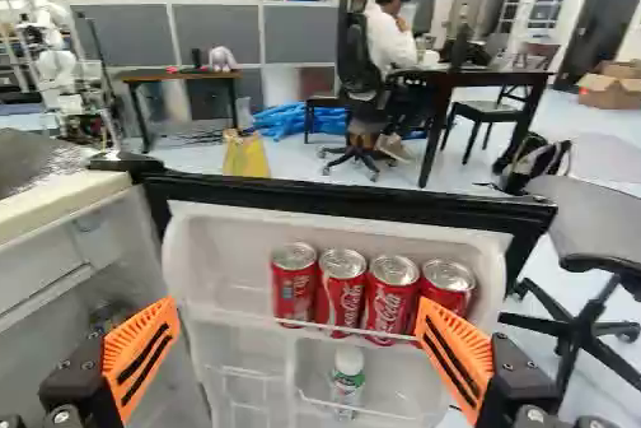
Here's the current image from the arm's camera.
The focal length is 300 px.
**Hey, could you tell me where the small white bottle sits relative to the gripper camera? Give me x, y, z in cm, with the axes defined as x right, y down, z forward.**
(7.3, 20.3, 43.6)

